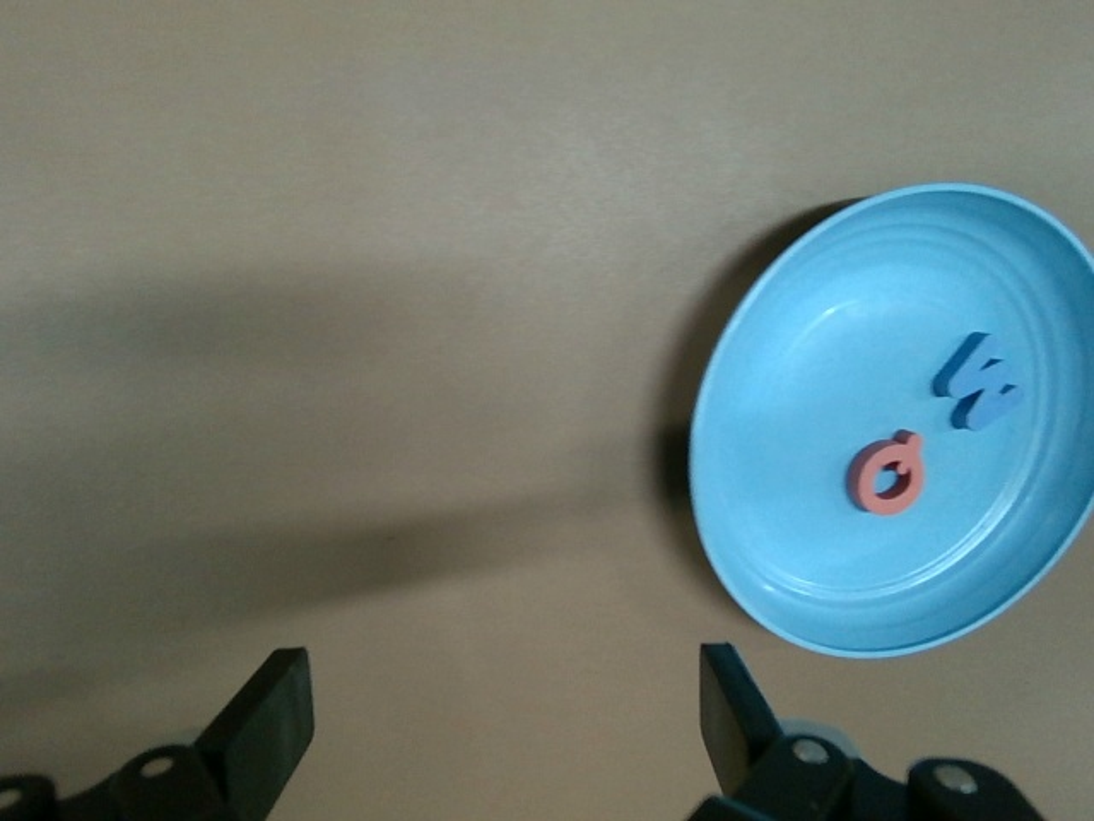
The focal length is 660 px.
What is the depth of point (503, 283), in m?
0.248
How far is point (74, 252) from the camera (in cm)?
21.9
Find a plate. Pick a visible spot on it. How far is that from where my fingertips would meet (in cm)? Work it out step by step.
Where the fingertips would meet: at (507, 654), depth: about 16.4 cm
Plate: at (802, 584), depth: about 29.5 cm
Ahead = object depth - fingertip depth = 29.5 - 16.4 = 13.1 cm
Right of the fingertips: about 12.3 cm
Down from the fingertips: about 1.7 cm
Total distance = sqrt(ahead^2 + right^2 + down^2) = sqrt(13.1^2 + 12.3^2 + 1.7^2) = 18.0 cm
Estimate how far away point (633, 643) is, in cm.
29.1
